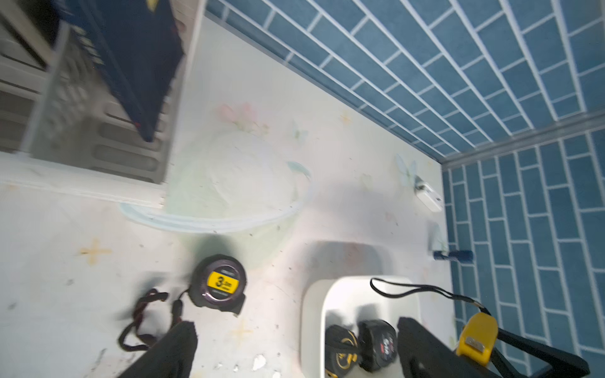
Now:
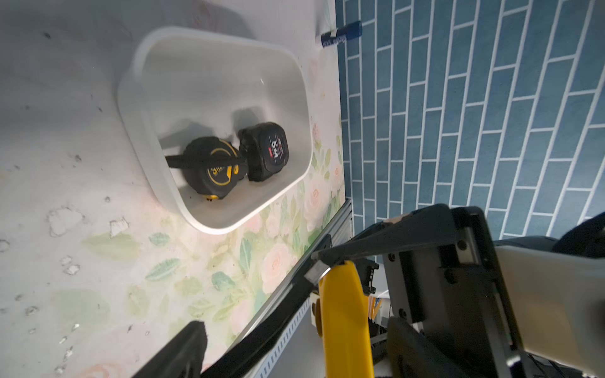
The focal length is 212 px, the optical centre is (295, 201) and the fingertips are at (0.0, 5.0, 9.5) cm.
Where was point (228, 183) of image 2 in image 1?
[347, 368]
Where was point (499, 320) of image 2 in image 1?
out of view
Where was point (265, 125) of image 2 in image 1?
[381, 325]
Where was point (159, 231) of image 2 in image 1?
out of view
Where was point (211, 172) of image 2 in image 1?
[338, 356]
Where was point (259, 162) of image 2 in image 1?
[371, 354]
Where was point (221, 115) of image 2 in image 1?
[349, 308]
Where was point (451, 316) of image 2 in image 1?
out of view
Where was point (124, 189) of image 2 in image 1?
[287, 350]
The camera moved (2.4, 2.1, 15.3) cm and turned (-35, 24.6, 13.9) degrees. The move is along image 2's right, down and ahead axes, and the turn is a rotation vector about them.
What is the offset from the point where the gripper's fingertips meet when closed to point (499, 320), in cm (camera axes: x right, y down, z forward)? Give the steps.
In image 1: out of view, so can't triangulate
Depth ≈ 11.3 cm
Right of the camera ≈ 10.9 cm
Down from the camera ≈ 5.9 cm
From the fingertips = (right, down, depth) − fingertips = (10.9, 5.9, 11.3) − (0.0, 5.0, 9.5) = (10.9, 0.9, 1.8) cm
Is that point where the fingertips would close? no
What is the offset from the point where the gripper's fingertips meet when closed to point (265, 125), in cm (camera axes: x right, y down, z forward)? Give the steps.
In image 1: (381, 325)
Lens distortion: small, but non-square pixels can throw off triangulation
Depth ≈ 29.1 cm
Right of the camera ≈ -4.2 cm
Down from the camera ≈ -9.8 cm
From the fingertips = (right, down, depth) − fingertips = (-4.2, -9.8, 29.1) − (0.0, 5.0, 9.5) = (-4.2, -14.8, 19.6) cm
Is that point where the fingertips would close? no
